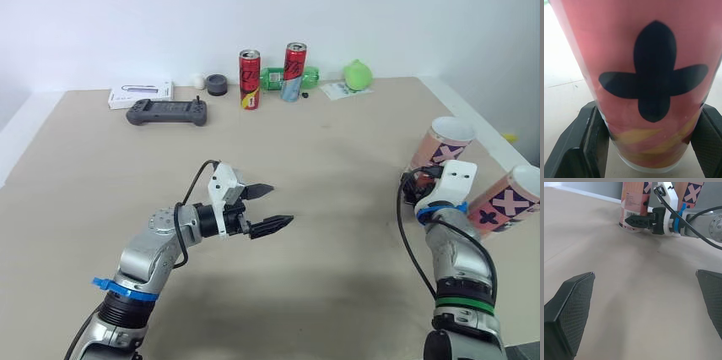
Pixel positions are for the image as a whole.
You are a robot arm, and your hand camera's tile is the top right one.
distance from pixel (x=601, y=117) to pixel (x=657, y=151) (cm)? Round it. Digits only.
3
What is the depth value of pixel (x=715, y=118) (cm)? Round it. Digits only.
7
Is pixel (x=574, y=100) at a shallower depth than pixel (x=674, y=143)? Reply YES or NO.
NO
Give me the depth of pixel (x=654, y=153). Answer in cm. Round it. Digits only.
7
Any idea how far pixel (x=654, y=153) is from pixel (x=674, y=143) (cm)? Round it. Digits only.
1
the depth at pixel (x=601, y=117) (cm)? Round it. Digits only.
7
How far is pixel (x=694, y=134) from where the picture was taken (cm)? Round it. Digits only.
7
Could you estimate how far pixel (x=657, y=151) is from the camera (cm)? Round it. Digits only.
7
